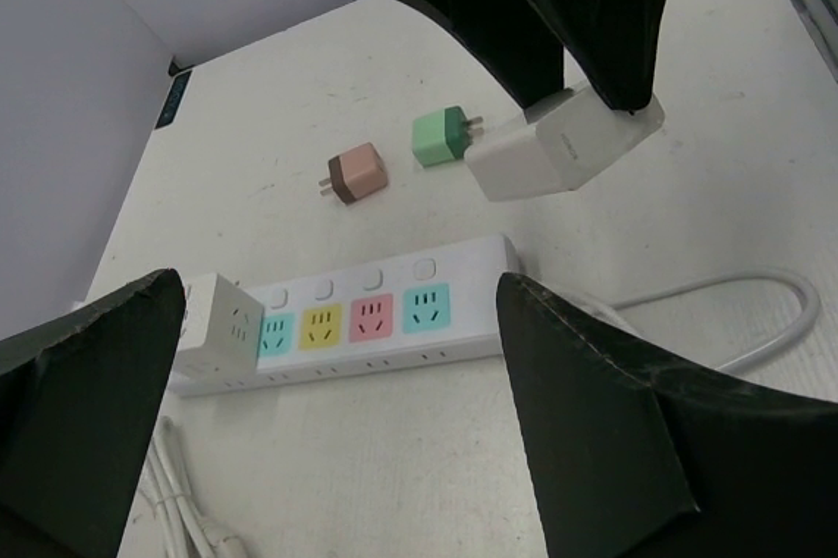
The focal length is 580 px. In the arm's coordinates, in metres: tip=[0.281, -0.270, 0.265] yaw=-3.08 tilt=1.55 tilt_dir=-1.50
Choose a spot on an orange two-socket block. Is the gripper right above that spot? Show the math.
Orange two-socket block: pixel (357, 171)
Where the gripper would land: (558, 494)
Error right in the image ≈ -0.115 m
Error up in the image ≈ 0.271 m
Image right, in the arm's axes = (cos(yaw), sin(yaw)) = (cos(-3.08), sin(-3.08)) = (-0.998, -0.062)
Image up, in the arm's axes = (-sin(yaw), cos(yaw)) = (0.062, -0.998)
Move = error right · image right + error up · image up = -0.115 · (-0.998, -0.062) + 0.271 · (0.062, -0.998) = (0.132, -0.263) m
New position = tip + move = (0.281, -0.270) + (0.132, -0.263) = (0.413, -0.533) m
Length of the move = √(0.132² + (-0.263)²) = 0.294 m
Lined up (within 0.02 m)? 0.294 ≥ 0.02, so no
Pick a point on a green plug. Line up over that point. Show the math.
Green plug: pixel (442, 138)
Where the gripper would land: (558, 494)
Error right in the image ≈ -0.034 m
Error up in the image ≈ 0.273 m
Image right, in the arm's axes = (cos(yaw), sin(yaw)) = (cos(-3.08), sin(-3.08)) = (-0.998, -0.062)
Image up, in the arm's axes = (-sin(yaw), cos(yaw)) = (0.062, -0.998)
Move = error right · image right + error up · image up = -0.034 · (-0.998, -0.062) + 0.273 · (0.062, -0.998) = (0.051, -0.270) m
New position = tip + move = (0.281, -0.270) + (0.051, -0.270) = (0.332, -0.540) m
Length of the move = √(0.051² + (-0.270)²) = 0.275 m
Lined up before the move (within 0.02 m)? 0.275 ≥ 0.02, so no
